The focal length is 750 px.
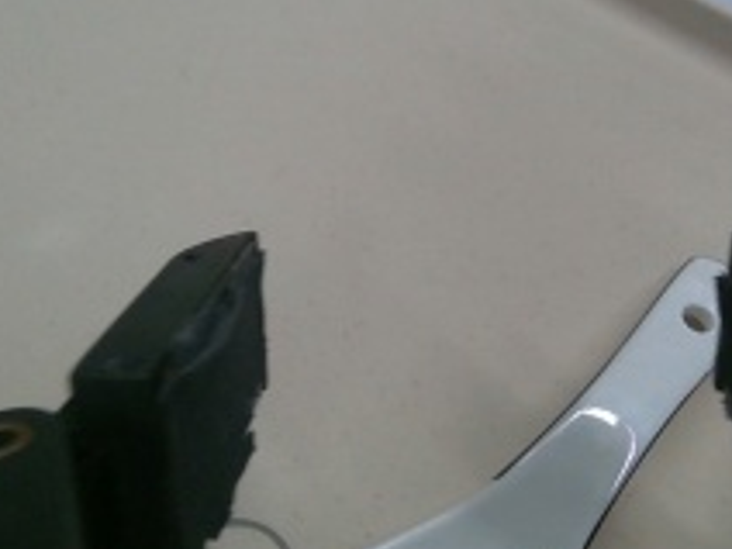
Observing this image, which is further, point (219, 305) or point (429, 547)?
point (429, 547)

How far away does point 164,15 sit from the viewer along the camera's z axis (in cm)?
21.2

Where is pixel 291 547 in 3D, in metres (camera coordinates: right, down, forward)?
(-0.013, 0.050, 0.141)

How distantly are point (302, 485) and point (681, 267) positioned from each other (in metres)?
0.092

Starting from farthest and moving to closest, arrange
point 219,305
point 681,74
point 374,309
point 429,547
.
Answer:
point 681,74
point 374,309
point 429,547
point 219,305

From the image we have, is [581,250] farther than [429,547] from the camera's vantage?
Yes

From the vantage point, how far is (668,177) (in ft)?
0.559

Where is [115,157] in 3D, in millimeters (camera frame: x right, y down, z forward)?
(-61, -29, 189)

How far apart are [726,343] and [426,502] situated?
0.070 m

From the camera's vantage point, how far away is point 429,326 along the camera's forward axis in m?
0.159

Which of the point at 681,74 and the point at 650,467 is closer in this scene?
the point at 650,467

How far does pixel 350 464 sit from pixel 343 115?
8.7 centimetres

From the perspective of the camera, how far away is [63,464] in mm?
65

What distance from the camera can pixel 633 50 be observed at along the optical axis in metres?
0.190

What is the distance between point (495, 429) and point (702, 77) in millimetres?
107

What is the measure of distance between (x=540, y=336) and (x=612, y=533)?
0.133ft

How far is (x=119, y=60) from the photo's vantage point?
8.07 inches

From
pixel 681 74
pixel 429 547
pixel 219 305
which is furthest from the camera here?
pixel 681 74

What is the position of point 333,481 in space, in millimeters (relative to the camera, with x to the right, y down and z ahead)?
(-6, 39, 146)

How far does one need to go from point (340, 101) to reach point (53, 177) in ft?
0.237

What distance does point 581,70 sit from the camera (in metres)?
0.188

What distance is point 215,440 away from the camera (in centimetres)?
7.9

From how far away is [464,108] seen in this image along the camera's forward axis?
186 mm
